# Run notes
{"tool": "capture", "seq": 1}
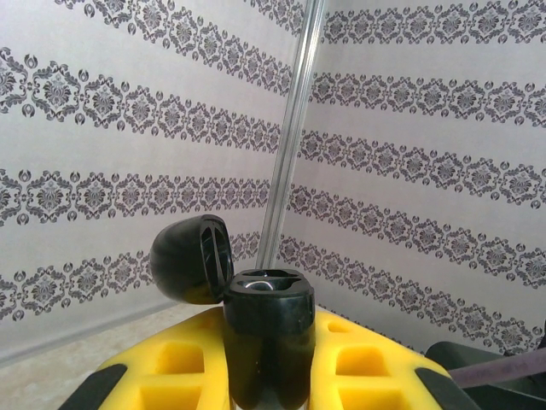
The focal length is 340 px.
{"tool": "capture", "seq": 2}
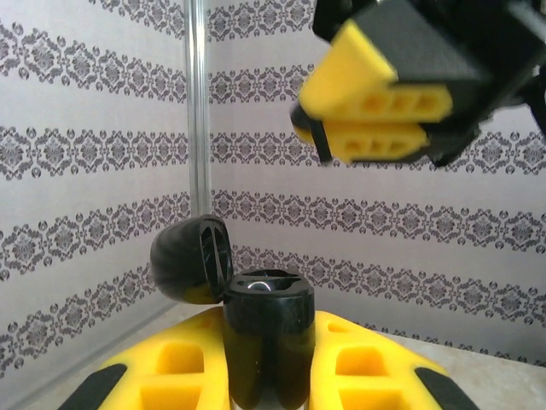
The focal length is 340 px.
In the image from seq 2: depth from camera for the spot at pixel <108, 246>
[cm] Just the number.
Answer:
60.5
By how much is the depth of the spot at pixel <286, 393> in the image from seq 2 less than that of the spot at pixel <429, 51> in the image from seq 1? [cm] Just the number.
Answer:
57.9
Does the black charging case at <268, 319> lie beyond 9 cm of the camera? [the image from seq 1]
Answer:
nope
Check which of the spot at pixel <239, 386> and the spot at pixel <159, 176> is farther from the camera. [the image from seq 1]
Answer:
spot at pixel <159, 176>
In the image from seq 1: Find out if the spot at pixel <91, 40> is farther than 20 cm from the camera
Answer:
yep
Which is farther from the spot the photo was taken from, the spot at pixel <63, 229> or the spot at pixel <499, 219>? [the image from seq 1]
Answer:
spot at pixel <499, 219>
